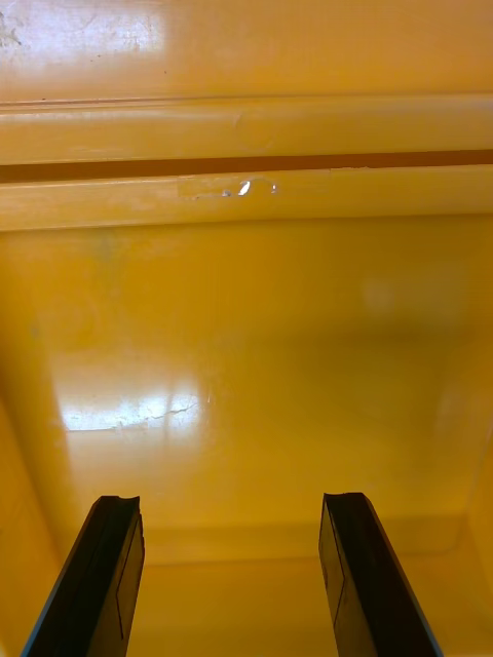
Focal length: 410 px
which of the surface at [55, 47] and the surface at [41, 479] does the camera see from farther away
the surface at [41, 479]

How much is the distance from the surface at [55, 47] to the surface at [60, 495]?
10.2 inches

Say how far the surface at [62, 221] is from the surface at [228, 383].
5.3 inches

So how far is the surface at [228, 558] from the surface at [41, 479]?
5.9 inches

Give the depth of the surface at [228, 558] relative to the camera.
12.0 inches

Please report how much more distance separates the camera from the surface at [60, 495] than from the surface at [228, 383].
1.5 inches

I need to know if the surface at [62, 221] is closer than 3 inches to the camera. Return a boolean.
false

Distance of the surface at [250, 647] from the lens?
10.3 inches

